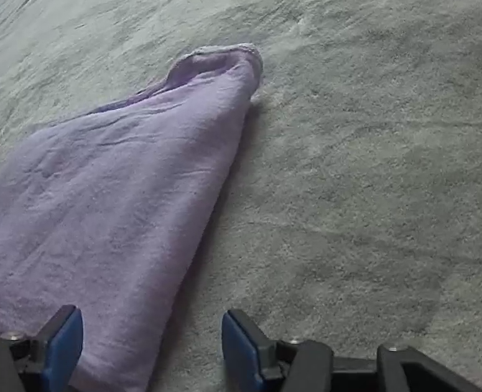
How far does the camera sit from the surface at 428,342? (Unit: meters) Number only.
0.128
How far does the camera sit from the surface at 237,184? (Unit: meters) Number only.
0.204
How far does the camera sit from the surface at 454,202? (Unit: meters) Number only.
0.148
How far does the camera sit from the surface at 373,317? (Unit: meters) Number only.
0.142
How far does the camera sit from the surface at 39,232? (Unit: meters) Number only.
0.215
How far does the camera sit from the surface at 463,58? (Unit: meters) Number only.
0.180
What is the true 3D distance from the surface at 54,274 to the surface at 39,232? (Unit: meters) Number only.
0.042
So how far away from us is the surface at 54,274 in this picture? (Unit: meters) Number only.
0.183
